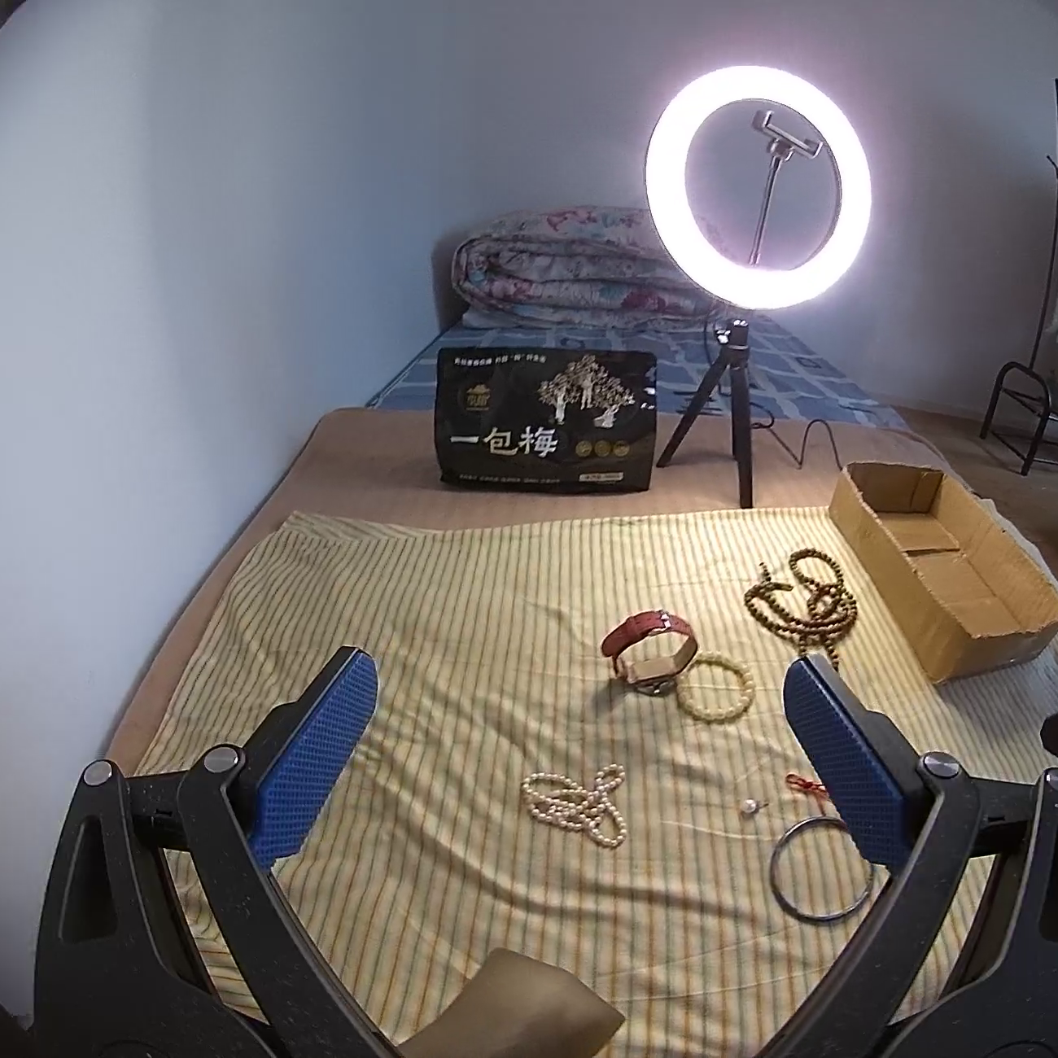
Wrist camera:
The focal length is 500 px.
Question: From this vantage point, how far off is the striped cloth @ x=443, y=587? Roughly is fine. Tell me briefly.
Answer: Estimated at 16 inches.

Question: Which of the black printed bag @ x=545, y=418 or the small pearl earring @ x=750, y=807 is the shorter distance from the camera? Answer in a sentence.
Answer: It's the small pearl earring.

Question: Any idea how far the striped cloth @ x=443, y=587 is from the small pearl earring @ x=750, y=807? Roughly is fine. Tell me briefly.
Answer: 11 inches

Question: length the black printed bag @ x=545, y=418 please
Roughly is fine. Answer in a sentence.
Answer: My estimate is 9 inches.

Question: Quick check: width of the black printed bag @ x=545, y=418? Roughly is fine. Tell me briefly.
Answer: Just about 6 inches.

